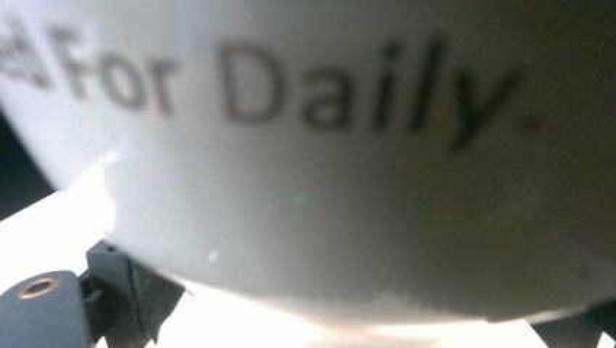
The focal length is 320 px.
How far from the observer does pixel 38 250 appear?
1.239 ft

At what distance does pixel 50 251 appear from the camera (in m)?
0.374

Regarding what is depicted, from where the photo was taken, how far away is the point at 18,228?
412 mm

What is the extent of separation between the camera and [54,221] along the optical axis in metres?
0.422

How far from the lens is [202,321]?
29.4 centimetres

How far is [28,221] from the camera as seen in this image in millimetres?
422

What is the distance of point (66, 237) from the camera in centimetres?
39.4

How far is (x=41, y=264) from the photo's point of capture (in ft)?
1.173
